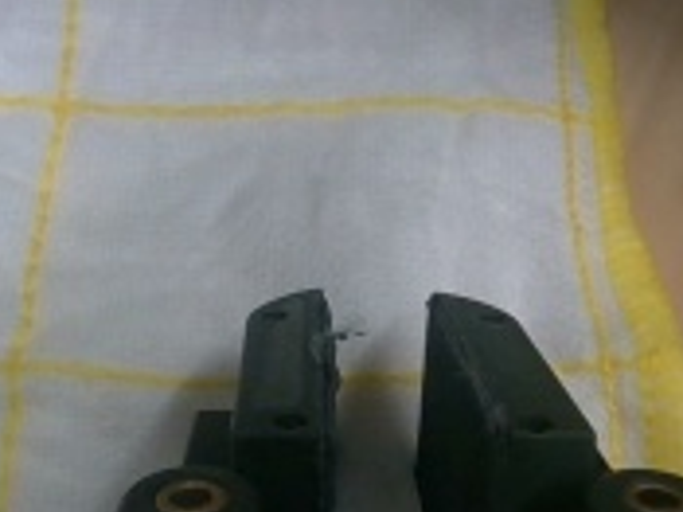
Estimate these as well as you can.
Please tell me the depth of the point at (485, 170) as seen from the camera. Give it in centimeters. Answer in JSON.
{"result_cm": 15.1}
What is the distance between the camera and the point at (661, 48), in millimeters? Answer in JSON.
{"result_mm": 165}
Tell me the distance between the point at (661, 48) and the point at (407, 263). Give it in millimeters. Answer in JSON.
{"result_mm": 66}
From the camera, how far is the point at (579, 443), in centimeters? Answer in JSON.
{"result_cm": 7.4}
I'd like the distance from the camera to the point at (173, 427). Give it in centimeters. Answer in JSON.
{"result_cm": 12.3}
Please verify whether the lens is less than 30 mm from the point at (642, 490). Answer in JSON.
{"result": false}
